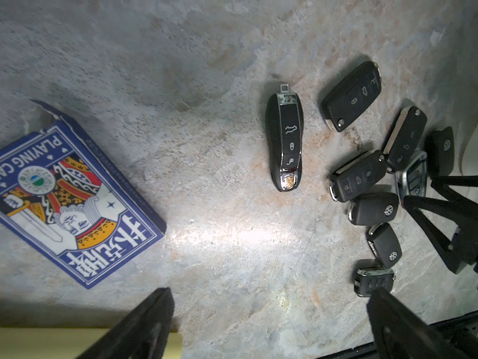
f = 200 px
From the camera's view, does the blue playing-card box near <63, 199> sit to the right or to the left of the long glossy key? -> Left.
In the image, which vertical direction moves the gripper away from the long glossy key? -> Down.
Approaching the blue playing-card box near <63, 199>: gripper down or up in the image? -> Up.
